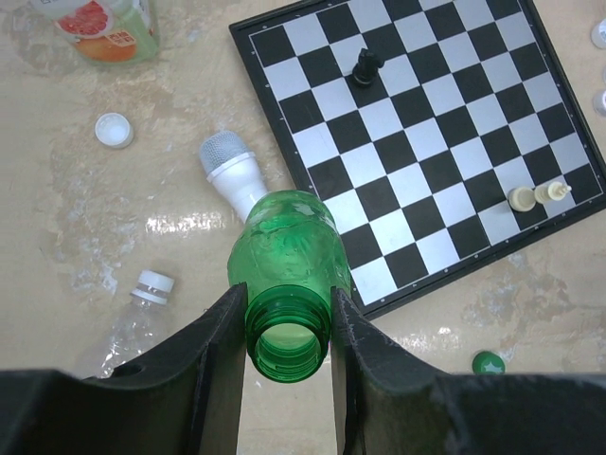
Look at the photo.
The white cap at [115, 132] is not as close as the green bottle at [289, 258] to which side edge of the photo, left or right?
right
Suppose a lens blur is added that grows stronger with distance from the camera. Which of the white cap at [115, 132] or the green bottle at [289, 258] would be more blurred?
the white cap
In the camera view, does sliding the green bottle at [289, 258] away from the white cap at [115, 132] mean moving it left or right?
right
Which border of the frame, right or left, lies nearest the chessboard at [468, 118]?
right
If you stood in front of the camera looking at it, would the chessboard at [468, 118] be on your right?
no
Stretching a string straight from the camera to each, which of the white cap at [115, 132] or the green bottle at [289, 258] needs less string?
the green bottle
